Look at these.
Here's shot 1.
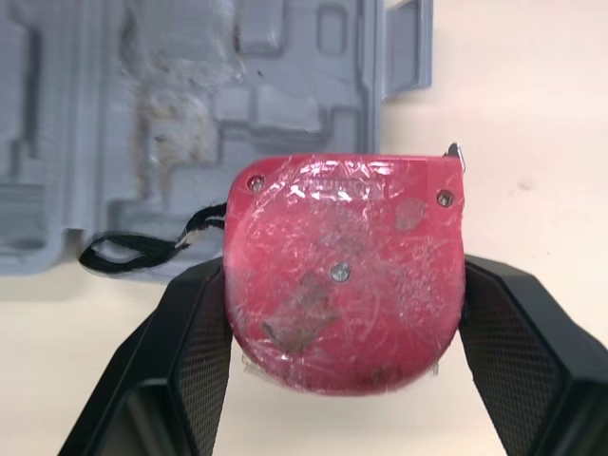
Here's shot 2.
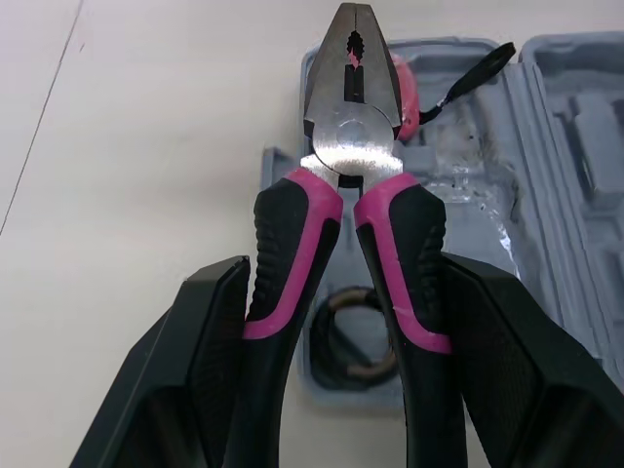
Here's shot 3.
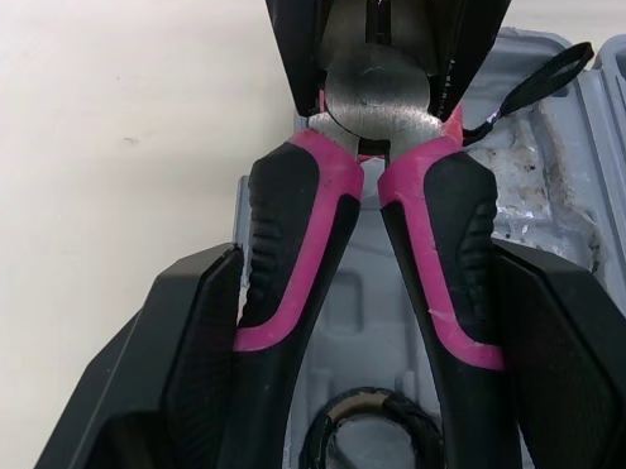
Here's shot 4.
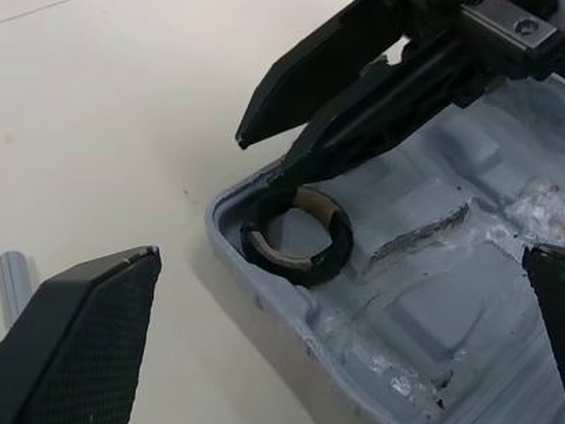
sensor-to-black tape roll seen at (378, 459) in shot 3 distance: 163 mm
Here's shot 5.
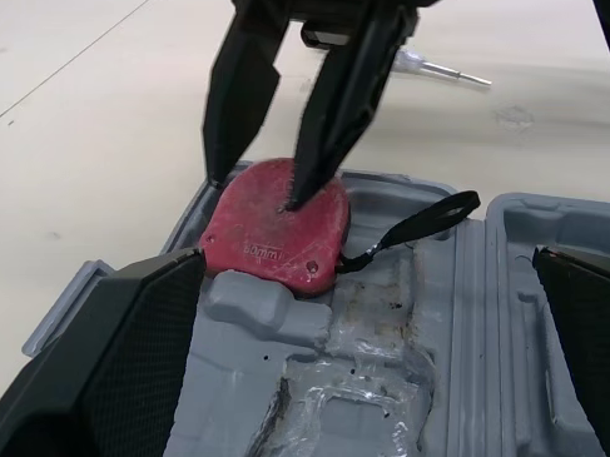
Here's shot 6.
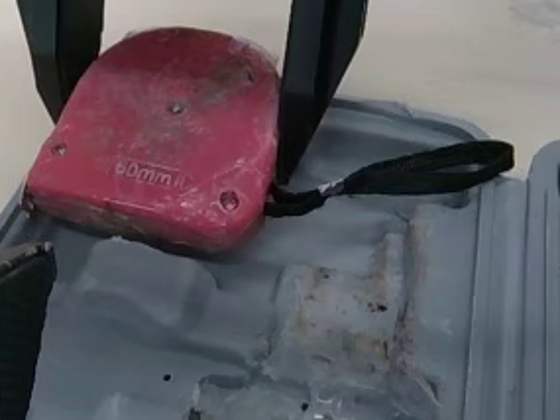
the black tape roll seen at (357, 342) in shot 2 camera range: 165 mm
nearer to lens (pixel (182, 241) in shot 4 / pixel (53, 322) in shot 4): pixel (53, 322) in shot 4
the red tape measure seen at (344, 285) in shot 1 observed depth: 83 mm
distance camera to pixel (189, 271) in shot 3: 78 mm
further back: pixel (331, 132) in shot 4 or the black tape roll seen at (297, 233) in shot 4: the black tape roll seen at (297, 233) in shot 4
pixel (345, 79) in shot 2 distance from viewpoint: 109 mm
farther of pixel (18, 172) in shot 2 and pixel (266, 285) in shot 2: pixel (18, 172) in shot 2
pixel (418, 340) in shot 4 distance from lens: 188 mm
